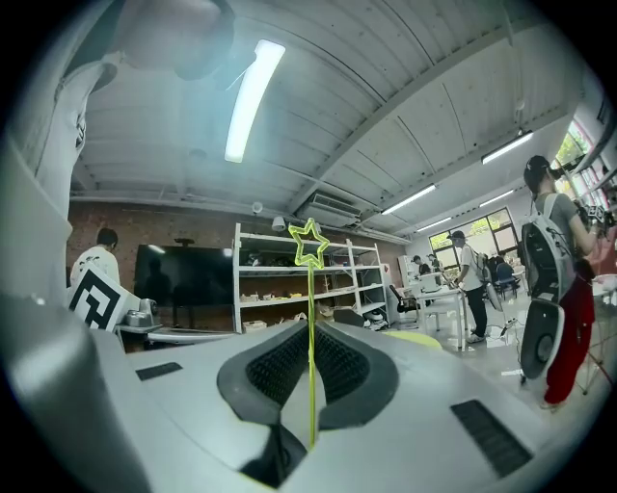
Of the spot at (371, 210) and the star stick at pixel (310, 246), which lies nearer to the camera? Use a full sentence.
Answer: Comparing the spot at (371, 210) and the star stick at pixel (310, 246), the smaller distance from the camera belongs to the star stick at pixel (310, 246).
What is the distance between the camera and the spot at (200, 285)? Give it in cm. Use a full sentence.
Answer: The camera is separated from the spot at (200, 285) by 152.3 cm.
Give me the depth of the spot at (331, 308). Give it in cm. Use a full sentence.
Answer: Relative to the camera, the spot at (331, 308) sits at a depth of 272.2 cm.
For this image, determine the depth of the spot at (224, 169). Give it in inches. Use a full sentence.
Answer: In camera coordinates, the spot at (224, 169) has a depth of 78.8 in.
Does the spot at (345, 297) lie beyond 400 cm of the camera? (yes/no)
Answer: No.
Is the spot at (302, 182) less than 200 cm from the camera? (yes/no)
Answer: No.
